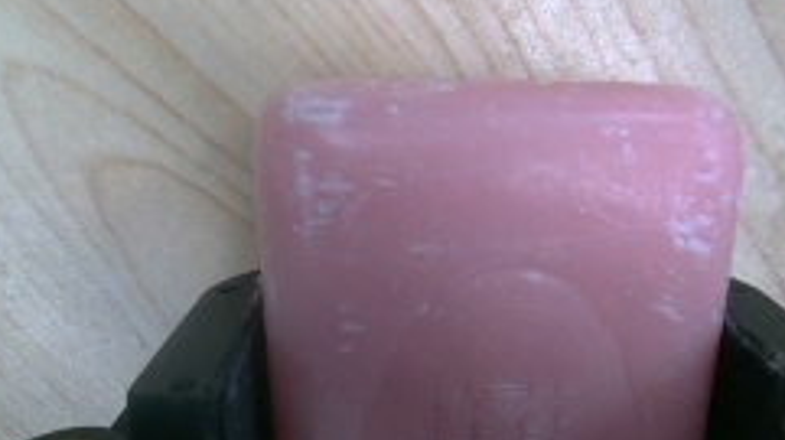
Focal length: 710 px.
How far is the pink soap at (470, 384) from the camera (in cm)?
7.3
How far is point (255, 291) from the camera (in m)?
0.088
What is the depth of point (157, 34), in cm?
8.8
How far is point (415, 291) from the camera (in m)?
0.066
